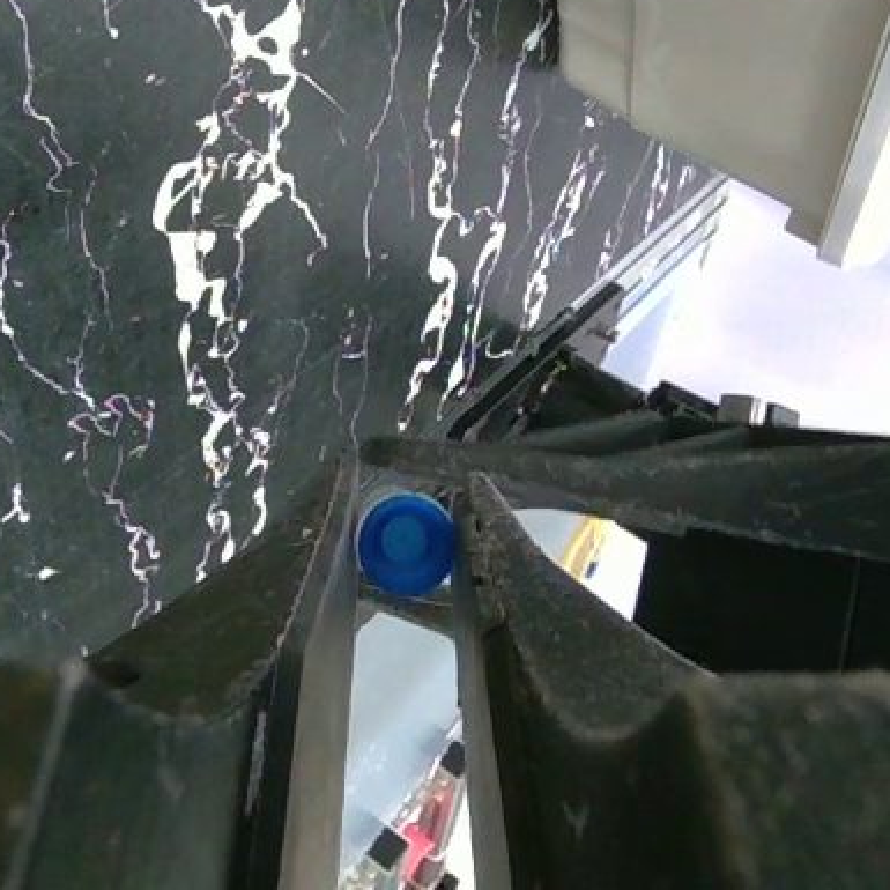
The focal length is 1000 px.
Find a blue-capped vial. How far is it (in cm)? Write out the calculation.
Position in the image: (405, 542)
Edge pixels: (405, 493), (405, 597)
Apparent size = 597 - 493 = 104 px
Physical size ≈ 1.3 cm
Depth = focal length · physical size / apparent size = 1000 · 1.3 / 104 = 12.5 cm
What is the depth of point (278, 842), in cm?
6.0
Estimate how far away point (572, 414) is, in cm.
61.9
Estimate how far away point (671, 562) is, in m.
0.21
